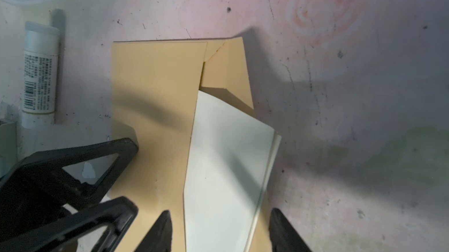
(1) After trading the spots of the envelope and the letter, which way would the envelope have moved in the picture, left or right? Answer in JSON.
Solution: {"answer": "right"}
(2) To correct an aim that landed on the envelope when the letter was the target, which way in the image should it move, right or left? Answer in JSON.
Solution: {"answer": "right"}
(3) Tearing strips off a print of this image starting at its bottom, which of the envelope or the letter is torn away first? Answer in JSON.
Solution: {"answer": "the letter"}
(4) If the image were displayed upside down on a monitor, which of the envelope or the letter would a viewer see further down the screen? Answer in JSON.
Solution: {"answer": "the envelope"}
